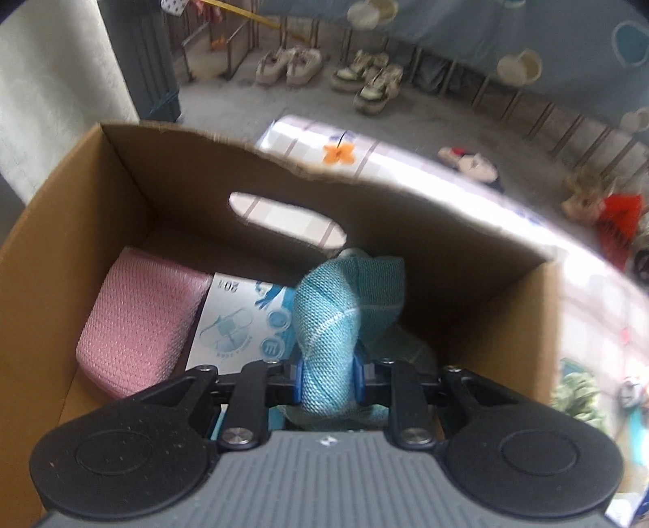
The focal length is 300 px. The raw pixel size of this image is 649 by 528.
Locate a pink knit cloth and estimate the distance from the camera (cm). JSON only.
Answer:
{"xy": [138, 321], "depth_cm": 17.2}

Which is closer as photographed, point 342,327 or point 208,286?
point 342,327

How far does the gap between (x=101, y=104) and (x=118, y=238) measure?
0.431 metres

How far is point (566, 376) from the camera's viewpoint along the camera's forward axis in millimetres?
196

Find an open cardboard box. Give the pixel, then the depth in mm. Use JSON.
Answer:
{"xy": [122, 163], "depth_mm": 173}

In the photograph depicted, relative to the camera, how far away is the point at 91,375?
0.154m

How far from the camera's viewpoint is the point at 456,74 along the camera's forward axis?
0.951 metres

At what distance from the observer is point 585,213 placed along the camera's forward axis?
2.658 ft

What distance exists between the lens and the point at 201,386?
0.257 feet

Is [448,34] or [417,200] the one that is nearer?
[417,200]

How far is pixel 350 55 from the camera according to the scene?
40.45 inches

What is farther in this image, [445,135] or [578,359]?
[445,135]

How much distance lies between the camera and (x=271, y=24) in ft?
3.293

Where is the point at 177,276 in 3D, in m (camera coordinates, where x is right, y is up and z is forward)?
(-0.104, 0.000, 0.190)

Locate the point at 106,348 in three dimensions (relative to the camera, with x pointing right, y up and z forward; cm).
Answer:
(-14.9, -4.8, 15.9)

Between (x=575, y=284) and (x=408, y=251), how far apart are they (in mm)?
244

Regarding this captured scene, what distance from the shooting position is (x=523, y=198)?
34.23 inches

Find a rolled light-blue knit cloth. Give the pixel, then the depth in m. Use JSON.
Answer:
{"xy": [341, 317], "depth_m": 0.129}

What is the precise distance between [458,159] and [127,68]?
99.1cm

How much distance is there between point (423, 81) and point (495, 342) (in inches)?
49.28

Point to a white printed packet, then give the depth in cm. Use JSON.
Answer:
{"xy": [243, 321], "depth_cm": 18.7}
